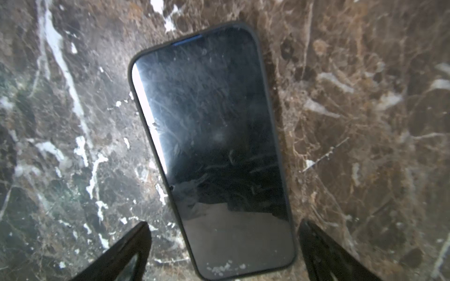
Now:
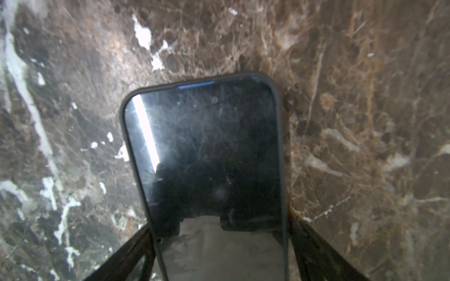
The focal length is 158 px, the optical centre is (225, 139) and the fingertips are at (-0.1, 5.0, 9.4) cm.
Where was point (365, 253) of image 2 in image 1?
[368, 194]
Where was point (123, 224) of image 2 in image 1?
[145, 176]
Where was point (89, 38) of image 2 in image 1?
[112, 9]
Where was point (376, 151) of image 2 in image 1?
[369, 91]
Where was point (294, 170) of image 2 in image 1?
[295, 114]
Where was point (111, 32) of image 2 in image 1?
[130, 1]
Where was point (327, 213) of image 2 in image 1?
[328, 155]
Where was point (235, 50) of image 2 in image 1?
[235, 7]
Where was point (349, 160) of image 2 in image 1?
[345, 101]
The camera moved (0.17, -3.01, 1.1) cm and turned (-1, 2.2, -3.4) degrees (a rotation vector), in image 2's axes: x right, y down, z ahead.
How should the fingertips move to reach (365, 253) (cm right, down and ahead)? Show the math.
In image 1: (368, 194)
Lens distortion: small
Corrected for the turn = (368, 194) rotated by (1, -2.2, 3.4) degrees = (353, 197)
Shift in y = 197 - 253 = -56 px
Pixels from centre = 197 - 139 = 58 px
Depth = (focal length * move down - pixels from centre * move ahead) / shift = (158 * (-3.01) - 58 * 1.1) / (-56) = (-475.58 - 63.8) / (-56) = -539.38 / (-56) = 9.6 cm
Right of the camera ~ 8.6 cm
Down from the camera ~ 6.6 cm
From the fingertips = (right, down, depth) - fingertips = (8.6, 6.6, 9.6) - (-0.1, 5.0, 9.4) = (8.7, 1.6, 0.2) cm
Between the fingers? no
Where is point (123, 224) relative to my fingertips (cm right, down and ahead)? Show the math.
In image 1: (145, 176)
Lens distortion: small
Corrected for the turn = (145, 176) rotated by (1, -2.2, 3.4) degrees = (136, 169)
Shift in y = 169 - 224 = -55 px
Pixels from centre = 169 - 139 = 30 px
Depth = (focal length * move down - pixels from centre * move ahead) / shift = (158 * (-3.01) - 30 * 1.1) / (-55) = (-475.58 - 33) / (-55) = -508.58 / (-55) = 9.2 cm
Right of the camera ~ -6.0 cm
Down from the camera ~ 4.7 cm
From the fingertips = (right, down, depth) - fingertips = (-6.0, 4.7, 9.2) - (-0.1, 5.0, 9.4) = (-5.9, -0.3, -0.2) cm
Between the fingers? no
